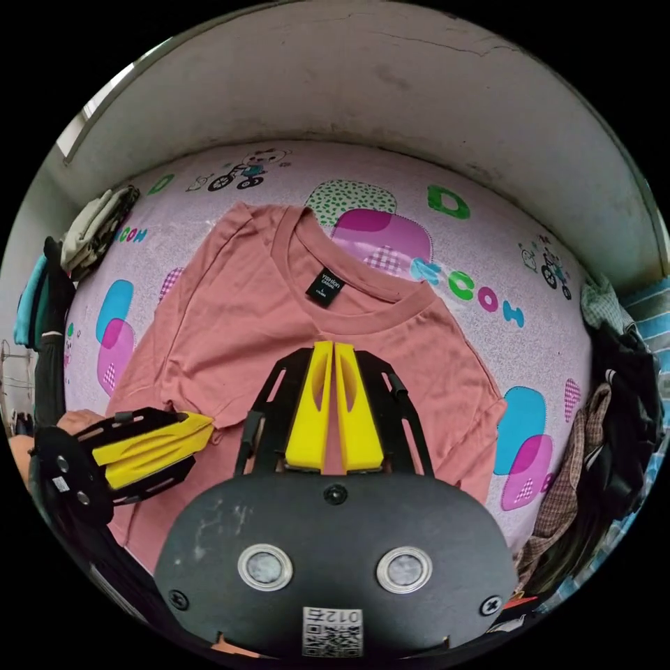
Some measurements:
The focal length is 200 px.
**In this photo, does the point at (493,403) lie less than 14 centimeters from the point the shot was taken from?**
no

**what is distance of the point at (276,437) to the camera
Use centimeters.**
about 6.3 centimeters

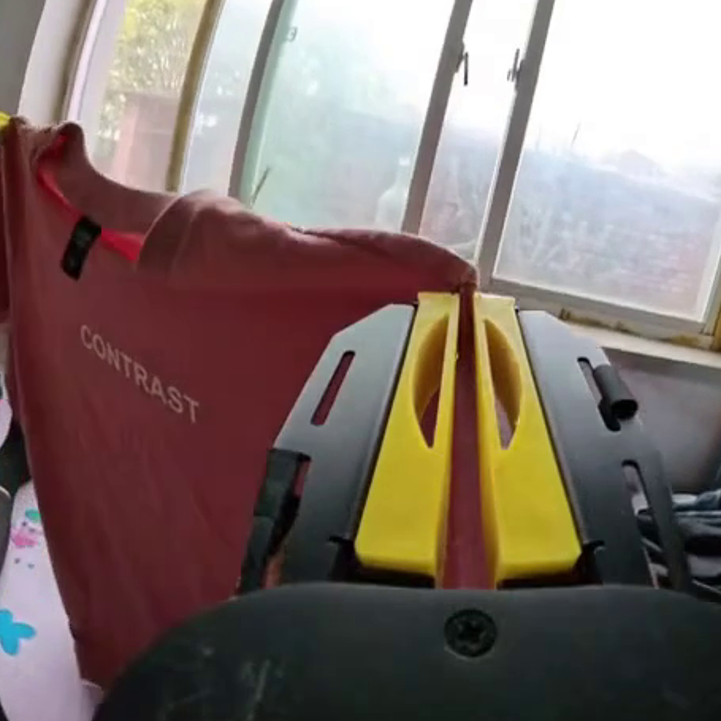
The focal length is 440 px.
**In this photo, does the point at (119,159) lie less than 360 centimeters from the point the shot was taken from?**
yes

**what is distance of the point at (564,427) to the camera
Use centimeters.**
about 7.5 centimeters

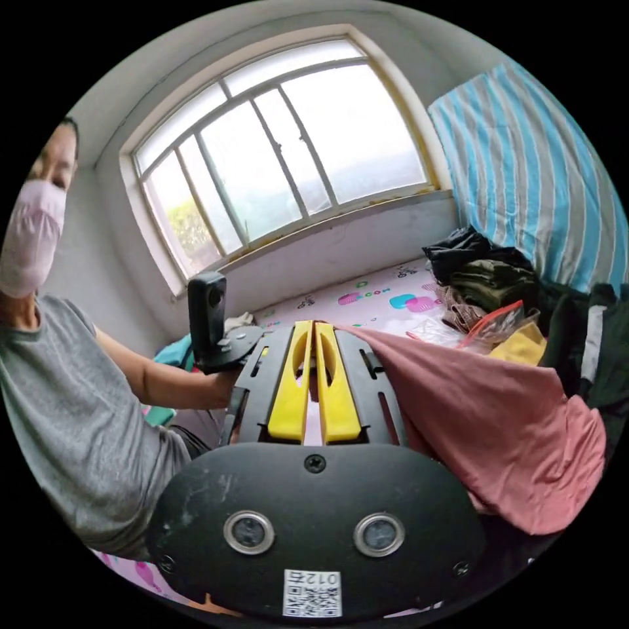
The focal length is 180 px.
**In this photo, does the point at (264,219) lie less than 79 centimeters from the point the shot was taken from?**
no

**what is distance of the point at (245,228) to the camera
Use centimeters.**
about 165.5 centimeters

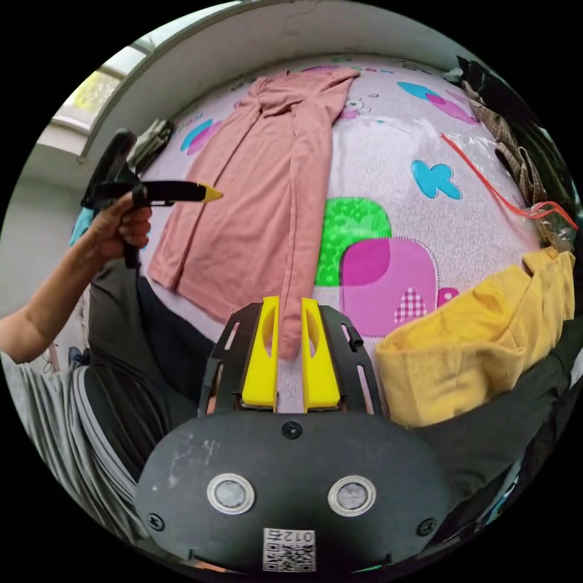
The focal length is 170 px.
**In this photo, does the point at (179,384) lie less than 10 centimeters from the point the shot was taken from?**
no

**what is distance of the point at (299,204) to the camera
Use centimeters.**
about 22.8 centimeters

